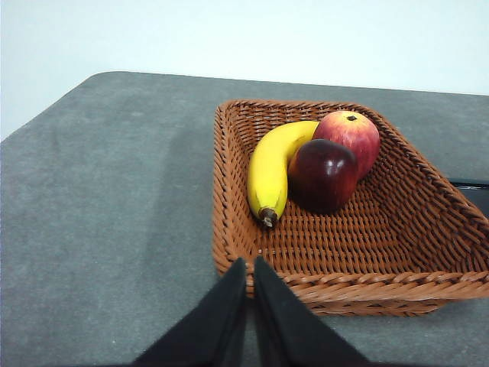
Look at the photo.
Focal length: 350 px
Rotate this picture by 180°. Which side is the banana on relative to the red-orange fruit @ 351,135, left or right? Answer: right
In Hebrew reading order, which of the red-orange fruit @ 351,135 or the banana would be read last? Answer: the banana
